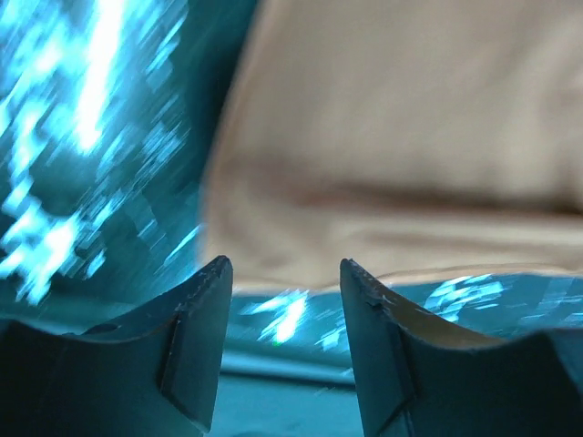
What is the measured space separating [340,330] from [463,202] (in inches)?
4.39

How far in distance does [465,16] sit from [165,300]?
6.29 inches

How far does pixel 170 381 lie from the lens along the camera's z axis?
0.07 meters

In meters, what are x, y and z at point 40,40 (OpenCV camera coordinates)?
(-0.089, -0.064, 0.124)

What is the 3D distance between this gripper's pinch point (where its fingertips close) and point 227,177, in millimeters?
51

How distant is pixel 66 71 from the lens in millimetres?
130

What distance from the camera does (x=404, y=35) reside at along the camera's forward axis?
14.6 centimetres

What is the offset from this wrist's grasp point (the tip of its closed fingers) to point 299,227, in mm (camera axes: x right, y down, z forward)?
(5, -17, 36)

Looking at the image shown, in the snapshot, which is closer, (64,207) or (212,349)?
(212,349)

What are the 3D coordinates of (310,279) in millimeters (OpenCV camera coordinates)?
(10, 34, 206)

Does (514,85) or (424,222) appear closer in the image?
(514,85)

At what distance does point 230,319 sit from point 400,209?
4.58 inches

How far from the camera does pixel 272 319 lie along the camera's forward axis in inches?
8.57

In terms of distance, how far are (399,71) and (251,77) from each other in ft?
0.21

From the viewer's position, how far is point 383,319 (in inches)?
3.41

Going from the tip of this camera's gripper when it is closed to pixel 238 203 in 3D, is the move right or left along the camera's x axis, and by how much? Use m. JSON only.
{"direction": "left", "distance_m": 0.024}

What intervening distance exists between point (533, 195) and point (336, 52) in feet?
0.48

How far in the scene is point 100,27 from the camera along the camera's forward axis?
0.409 feet

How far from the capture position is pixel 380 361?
0.291ft

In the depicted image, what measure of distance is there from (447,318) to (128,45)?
24.8cm

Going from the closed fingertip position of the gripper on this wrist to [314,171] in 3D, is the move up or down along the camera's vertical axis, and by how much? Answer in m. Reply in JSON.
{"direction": "up", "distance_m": 0.043}

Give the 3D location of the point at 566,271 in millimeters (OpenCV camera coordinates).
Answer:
(194, 35, 249)

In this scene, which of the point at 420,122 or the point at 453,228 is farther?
the point at 453,228

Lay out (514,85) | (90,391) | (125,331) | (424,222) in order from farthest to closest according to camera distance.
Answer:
(424,222), (514,85), (125,331), (90,391)

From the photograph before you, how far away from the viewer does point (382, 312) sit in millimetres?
90

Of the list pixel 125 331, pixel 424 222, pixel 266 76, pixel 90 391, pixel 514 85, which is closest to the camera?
pixel 90 391

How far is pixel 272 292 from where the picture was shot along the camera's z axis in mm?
206
